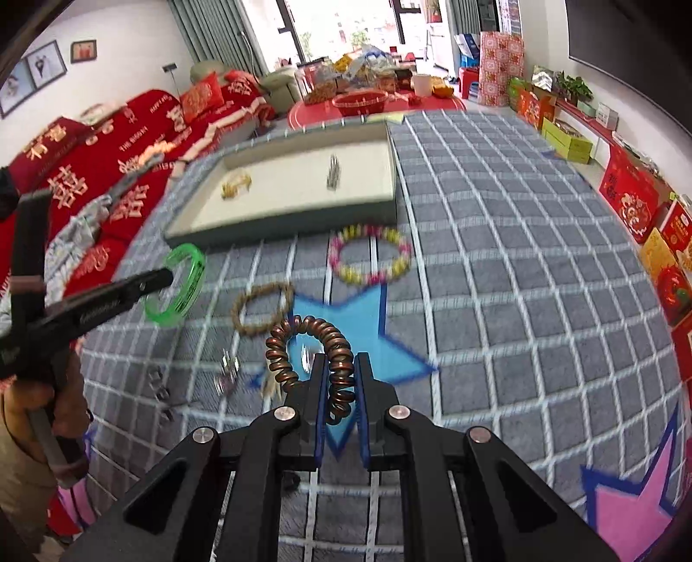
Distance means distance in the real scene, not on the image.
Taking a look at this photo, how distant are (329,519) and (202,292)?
9.55 inches

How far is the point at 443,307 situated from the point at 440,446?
0.478ft

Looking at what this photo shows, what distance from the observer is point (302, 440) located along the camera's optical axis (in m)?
0.065

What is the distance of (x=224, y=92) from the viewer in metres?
1.530

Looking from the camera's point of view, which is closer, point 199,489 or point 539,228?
point 199,489

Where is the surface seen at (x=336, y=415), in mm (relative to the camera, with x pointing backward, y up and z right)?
(-113, -55, -1)

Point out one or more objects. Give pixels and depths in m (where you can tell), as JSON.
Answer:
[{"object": "tray", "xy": [280, 225], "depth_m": 0.258}, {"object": "brown rope bracelet", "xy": [262, 306]}, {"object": "pink-yellow beaded bracelet", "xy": [370, 254]}, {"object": "copper spiral bracelet", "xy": [309, 330]}, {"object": "green bangle", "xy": [181, 281]}, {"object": "blue star", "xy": [367, 319], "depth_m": 0.199}]

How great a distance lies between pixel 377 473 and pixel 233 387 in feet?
0.411

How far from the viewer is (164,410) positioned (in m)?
0.189

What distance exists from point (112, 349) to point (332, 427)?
0.308 metres

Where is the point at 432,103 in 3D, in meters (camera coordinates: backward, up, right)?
(-0.728, 0.686, 0.335)

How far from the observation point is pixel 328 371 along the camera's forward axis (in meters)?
0.106

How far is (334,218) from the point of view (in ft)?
0.803

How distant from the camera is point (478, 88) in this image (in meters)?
1.634

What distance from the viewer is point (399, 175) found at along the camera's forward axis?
294mm

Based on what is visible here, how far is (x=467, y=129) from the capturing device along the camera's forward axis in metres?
0.343

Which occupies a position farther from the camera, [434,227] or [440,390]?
[434,227]

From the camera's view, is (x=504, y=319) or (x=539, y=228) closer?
(x=504, y=319)
